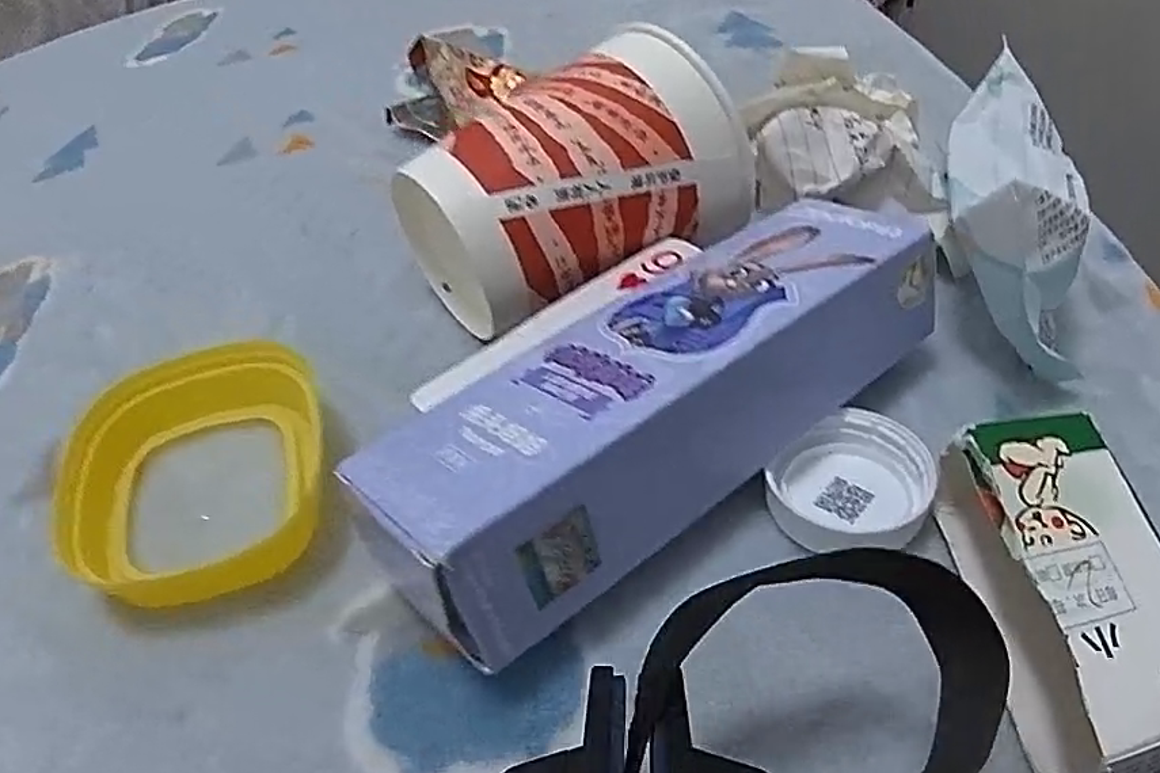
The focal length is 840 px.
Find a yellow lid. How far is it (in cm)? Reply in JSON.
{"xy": [243, 381], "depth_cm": 20.1}
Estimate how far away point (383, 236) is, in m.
0.26
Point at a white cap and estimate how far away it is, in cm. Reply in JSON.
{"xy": [854, 484], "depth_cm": 19.5}
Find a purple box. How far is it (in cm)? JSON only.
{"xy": [529, 491], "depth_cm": 14.2}
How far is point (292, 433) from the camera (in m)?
0.20
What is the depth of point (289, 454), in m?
0.20
